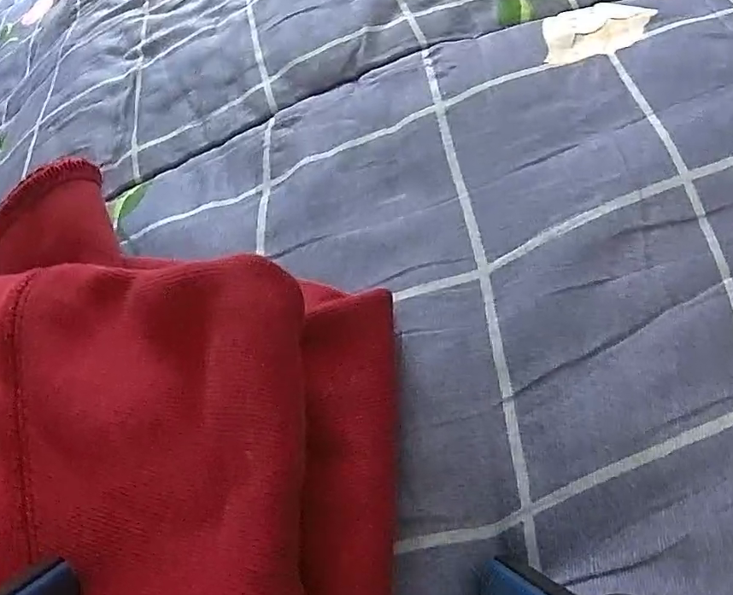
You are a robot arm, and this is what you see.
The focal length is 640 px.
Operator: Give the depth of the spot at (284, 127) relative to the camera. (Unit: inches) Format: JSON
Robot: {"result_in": 9.5}
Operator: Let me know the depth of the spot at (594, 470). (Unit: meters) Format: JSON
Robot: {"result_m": 0.141}
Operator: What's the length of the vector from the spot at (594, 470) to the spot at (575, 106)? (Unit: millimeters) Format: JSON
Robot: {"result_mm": 121}
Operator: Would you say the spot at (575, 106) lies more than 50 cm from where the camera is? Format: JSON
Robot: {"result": false}
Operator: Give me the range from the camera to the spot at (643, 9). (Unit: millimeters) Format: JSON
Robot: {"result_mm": 217}
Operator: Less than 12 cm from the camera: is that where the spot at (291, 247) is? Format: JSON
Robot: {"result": false}
